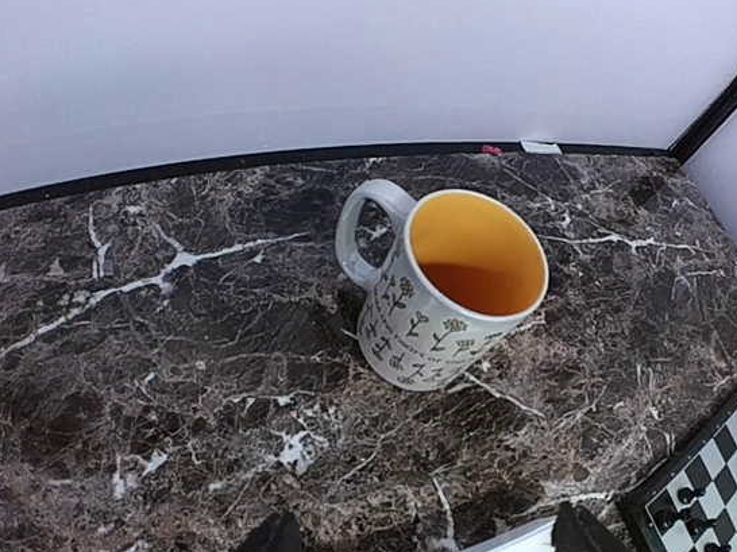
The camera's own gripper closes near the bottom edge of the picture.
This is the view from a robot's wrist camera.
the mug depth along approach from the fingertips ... 23.1 centimetres.
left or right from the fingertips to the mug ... Right.
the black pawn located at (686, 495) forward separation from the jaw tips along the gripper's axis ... 16.8 centimetres.
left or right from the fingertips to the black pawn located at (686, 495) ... Right.
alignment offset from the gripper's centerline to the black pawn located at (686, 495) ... Right: 23.1 centimetres; down: 21.2 centimetres.
